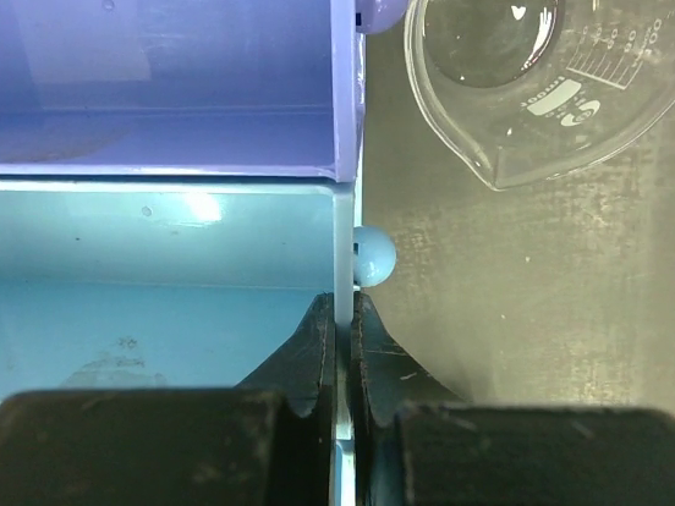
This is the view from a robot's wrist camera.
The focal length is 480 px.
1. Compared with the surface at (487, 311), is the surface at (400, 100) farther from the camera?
Nope.
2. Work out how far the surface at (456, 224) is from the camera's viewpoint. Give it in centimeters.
The depth is 18.1 cm.
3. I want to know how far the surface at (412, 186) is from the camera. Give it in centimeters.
It's 17.6 cm away.
